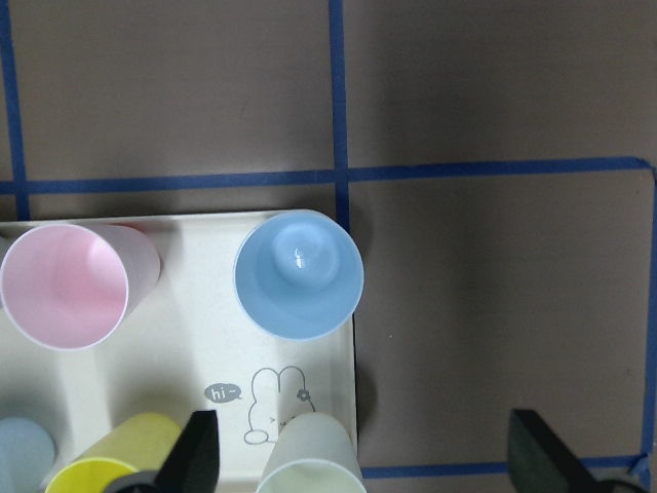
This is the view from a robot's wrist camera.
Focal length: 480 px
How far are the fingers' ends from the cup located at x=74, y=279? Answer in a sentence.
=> The distance separating the cup located at x=74, y=279 from the fingertips is 26.4cm.
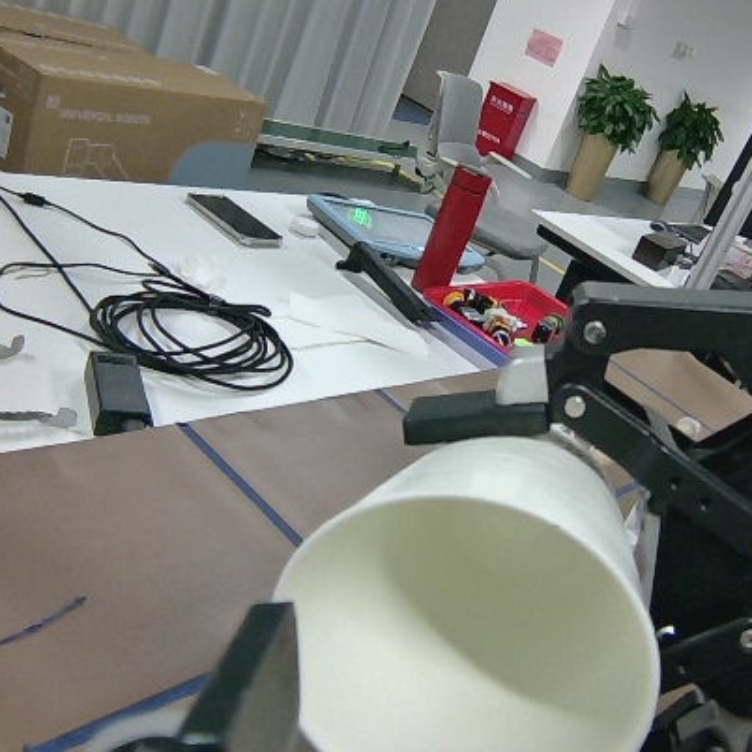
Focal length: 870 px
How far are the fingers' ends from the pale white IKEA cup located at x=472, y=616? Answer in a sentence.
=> The distance separating the pale white IKEA cup located at x=472, y=616 from the fingertips is 3.4cm.
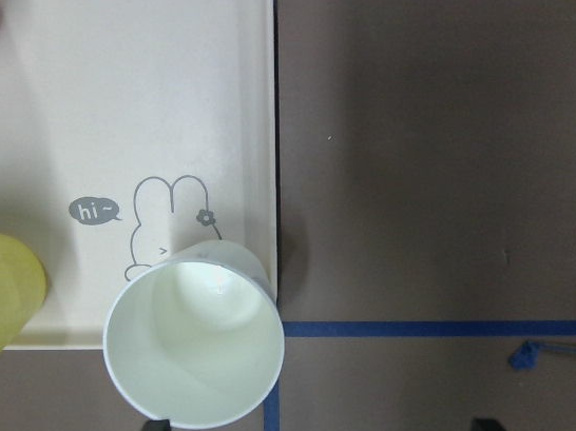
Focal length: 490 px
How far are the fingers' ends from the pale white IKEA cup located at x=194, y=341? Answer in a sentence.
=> The distance separating the pale white IKEA cup located at x=194, y=341 from the fingertips is 13.6cm.
